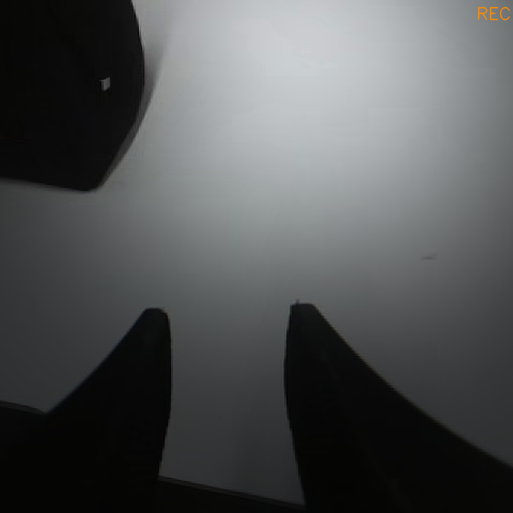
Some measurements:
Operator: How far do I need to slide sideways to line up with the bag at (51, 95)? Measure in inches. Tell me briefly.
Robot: Around 4.7 in left.
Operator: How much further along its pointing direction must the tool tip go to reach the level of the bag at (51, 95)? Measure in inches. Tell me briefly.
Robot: About 11.0 in, forward only.
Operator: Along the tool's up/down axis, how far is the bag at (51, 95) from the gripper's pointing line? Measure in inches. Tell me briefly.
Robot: Move 0.4 in up.
